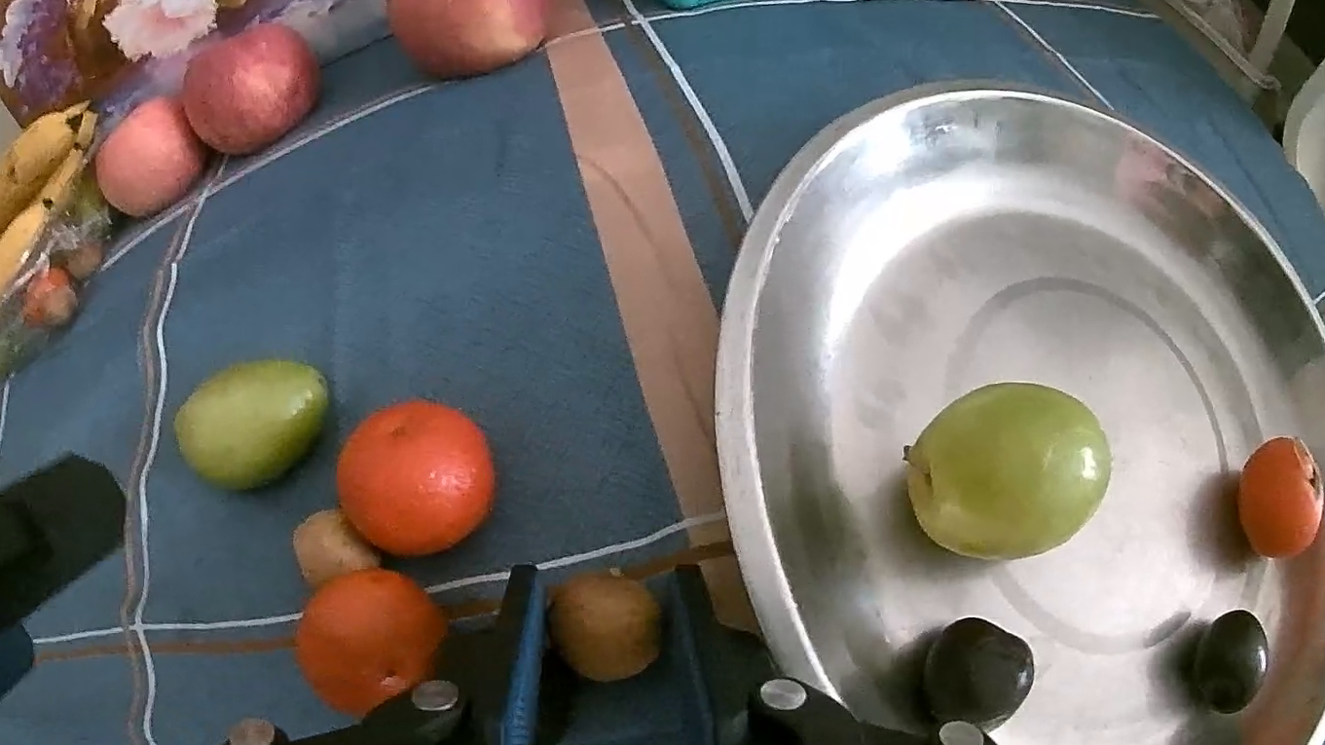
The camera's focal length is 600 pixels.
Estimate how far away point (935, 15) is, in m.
0.205
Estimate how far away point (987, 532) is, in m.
0.103
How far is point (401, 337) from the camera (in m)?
0.179
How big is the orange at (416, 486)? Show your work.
Real size ≈ 3.7 cm
Edge pixels: (407, 402), (424, 554)
Size in pixels = √((424 - 407)² + (554 - 402)²) = 153 px
